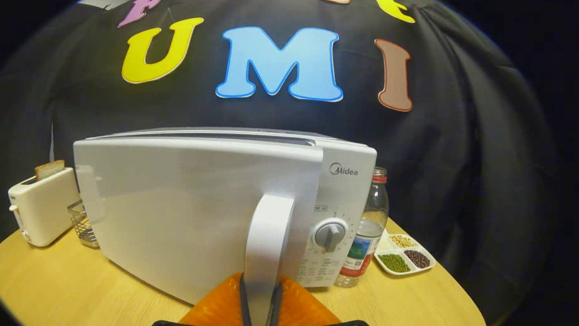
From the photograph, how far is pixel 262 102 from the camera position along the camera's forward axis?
53.5 centimetres

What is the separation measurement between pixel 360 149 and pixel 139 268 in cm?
29.6

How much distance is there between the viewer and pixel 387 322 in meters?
0.180

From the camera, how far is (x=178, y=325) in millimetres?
47

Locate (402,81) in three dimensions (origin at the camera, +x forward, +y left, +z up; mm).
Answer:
(538, -371, 315)

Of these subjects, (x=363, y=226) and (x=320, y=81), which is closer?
(x=363, y=226)

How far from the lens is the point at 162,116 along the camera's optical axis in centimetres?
51.9

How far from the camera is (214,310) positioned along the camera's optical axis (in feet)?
0.227

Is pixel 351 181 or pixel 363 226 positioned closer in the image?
pixel 351 181

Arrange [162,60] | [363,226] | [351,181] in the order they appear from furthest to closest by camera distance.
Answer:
[162,60] > [363,226] > [351,181]

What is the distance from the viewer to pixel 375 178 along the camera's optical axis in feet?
0.778

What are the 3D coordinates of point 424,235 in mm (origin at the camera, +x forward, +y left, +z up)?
(589, -517, -270)

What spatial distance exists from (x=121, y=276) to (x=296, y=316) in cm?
30.5

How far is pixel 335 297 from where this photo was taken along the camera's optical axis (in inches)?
9.43

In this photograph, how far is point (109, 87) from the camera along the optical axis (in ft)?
1.534

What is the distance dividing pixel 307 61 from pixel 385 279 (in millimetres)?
624

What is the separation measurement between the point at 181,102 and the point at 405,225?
2.858 ft

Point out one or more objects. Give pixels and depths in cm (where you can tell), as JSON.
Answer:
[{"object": "water bottle", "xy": [367, 230]}, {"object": "worktop", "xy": [62, 299]}, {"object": "microwave", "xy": [205, 212]}, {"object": "wire basket", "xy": [84, 224]}, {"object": "door handle", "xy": [265, 243], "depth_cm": 9.2}, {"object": "toaster", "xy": [42, 206]}]
